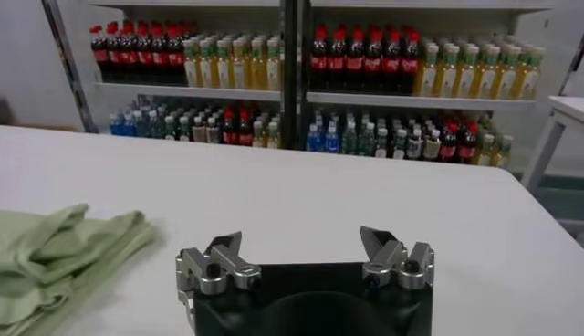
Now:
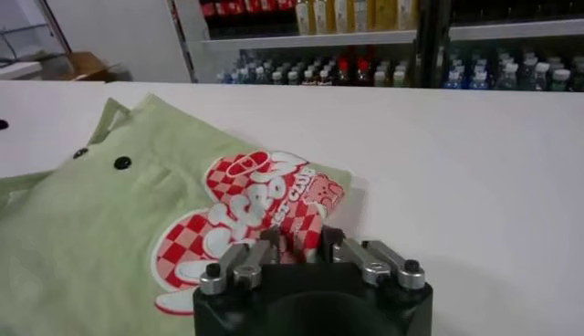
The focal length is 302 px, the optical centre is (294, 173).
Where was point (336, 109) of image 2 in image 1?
[174, 156]
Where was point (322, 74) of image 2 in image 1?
[210, 120]
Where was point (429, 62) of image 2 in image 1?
[294, 116]
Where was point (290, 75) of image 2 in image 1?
[181, 120]
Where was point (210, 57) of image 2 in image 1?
[103, 97]
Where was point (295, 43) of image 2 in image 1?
[185, 93]
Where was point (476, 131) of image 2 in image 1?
[254, 174]
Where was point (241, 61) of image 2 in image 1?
[136, 103]
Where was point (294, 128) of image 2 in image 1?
[137, 170]
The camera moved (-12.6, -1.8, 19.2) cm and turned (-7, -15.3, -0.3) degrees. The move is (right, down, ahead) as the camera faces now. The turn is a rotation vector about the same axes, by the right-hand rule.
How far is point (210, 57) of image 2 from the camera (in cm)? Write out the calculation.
Same point in image 1: (103, 97)
Lens distortion: small
With the camera's turn undone = (103, 97) rotated by (7, 15.3, 0.3) degrees = (197, 67)
Parallax in x = 197 - 210 = -13 px
Pixels from centre = 197 - 294 = -97 px
Depth = (focal length × move right - pixels from centre × move ahead) / parallax = (302 × (-12.6) - (-97) × 19.2) / (-13) = (-3805.2 - (-1862.4)) / (-13) = -1942.8 / (-13) = 149.4 cm
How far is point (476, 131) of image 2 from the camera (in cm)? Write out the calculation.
Same point in image 1: (254, 174)
Lens distortion: small
With the camera's turn undone = (254, 174) rotated by (7, 15.3, 0.3) degrees = (335, 137)
Parallax in x = 335 - 476 = -141 px
Pixels from centre = 335 - 294 = 41 px
Depth = (focal length × move right - pixels from centre × move ahead) / parallax = (302 × (-12.6) - 41 × 19.2) / (-141) = (-3805.2 - 787.2) / (-141) = -4592.4 / (-141) = 32.6 cm
